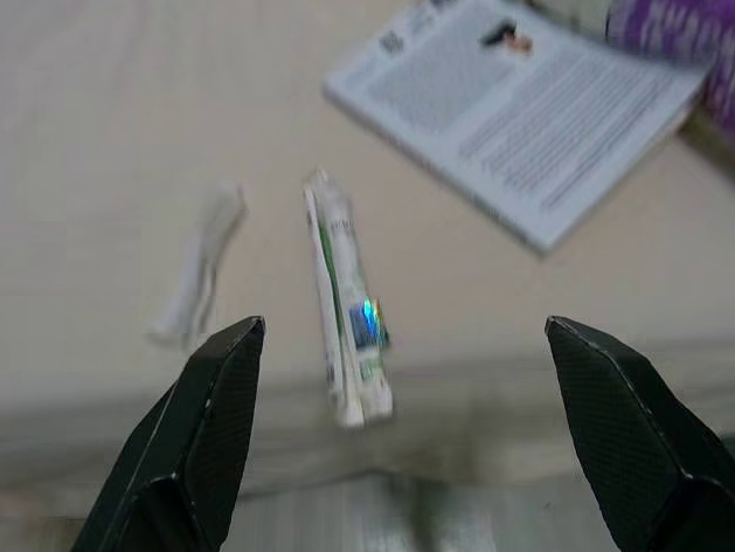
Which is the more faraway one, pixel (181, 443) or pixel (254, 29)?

pixel (254, 29)

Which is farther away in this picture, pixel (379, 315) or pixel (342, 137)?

pixel (342, 137)

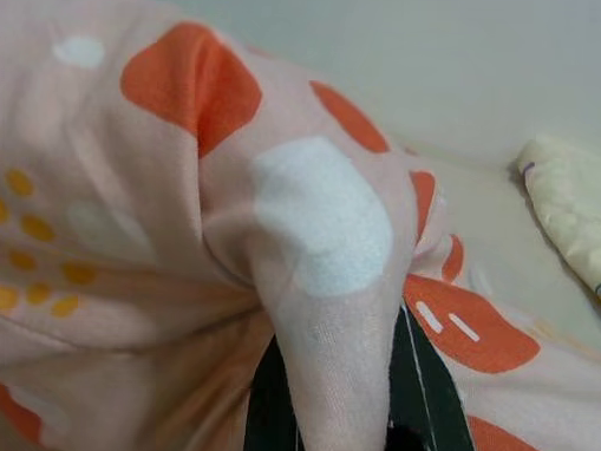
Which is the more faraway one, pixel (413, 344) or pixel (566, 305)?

pixel (566, 305)

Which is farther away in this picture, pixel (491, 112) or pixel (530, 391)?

pixel (491, 112)

